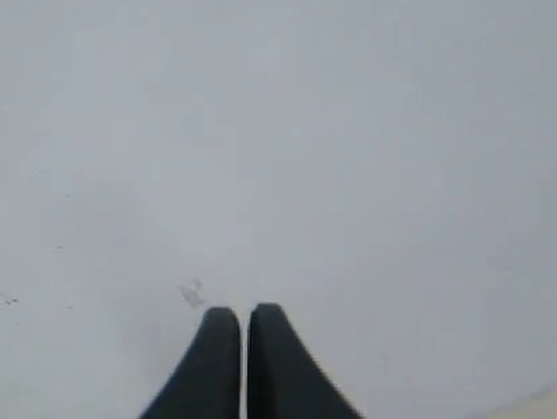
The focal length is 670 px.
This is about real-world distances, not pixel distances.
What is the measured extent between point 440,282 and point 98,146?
39.0cm

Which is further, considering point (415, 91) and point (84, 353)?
point (84, 353)

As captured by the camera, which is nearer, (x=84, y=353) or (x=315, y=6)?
(x=315, y=6)

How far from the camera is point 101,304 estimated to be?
754mm

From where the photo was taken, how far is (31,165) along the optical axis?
71.6 centimetres

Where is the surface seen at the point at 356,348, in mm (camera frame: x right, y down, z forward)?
(84, 151, 744)

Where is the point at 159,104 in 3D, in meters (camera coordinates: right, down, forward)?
(-0.125, -0.111, 0.693)

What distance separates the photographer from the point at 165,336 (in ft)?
2.491

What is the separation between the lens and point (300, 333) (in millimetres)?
746

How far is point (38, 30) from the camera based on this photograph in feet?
2.194

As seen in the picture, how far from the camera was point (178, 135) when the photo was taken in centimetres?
70.2

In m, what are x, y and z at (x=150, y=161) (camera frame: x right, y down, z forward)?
(-0.138, -0.052, 0.711)

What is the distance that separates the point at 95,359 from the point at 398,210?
0.381 meters

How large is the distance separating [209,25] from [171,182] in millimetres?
172

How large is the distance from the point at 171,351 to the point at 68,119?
283 mm

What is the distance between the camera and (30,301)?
757 millimetres

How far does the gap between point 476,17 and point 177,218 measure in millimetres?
367

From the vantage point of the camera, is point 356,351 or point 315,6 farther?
point 356,351

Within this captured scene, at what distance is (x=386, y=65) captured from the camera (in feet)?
2.201

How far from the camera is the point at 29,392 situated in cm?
78.3

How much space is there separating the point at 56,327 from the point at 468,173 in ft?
1.582
